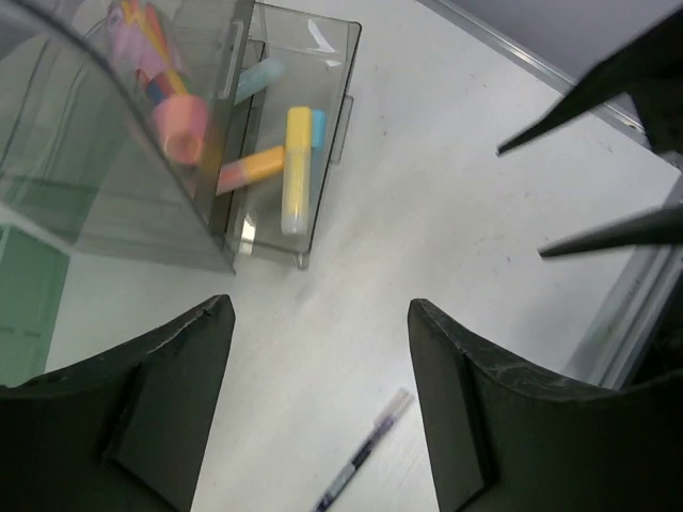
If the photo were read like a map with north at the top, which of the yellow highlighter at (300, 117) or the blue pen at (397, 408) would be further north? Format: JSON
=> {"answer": "the yellow highlighter"}
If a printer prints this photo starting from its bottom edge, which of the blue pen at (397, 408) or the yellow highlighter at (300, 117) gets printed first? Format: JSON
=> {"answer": "the blue pen"}
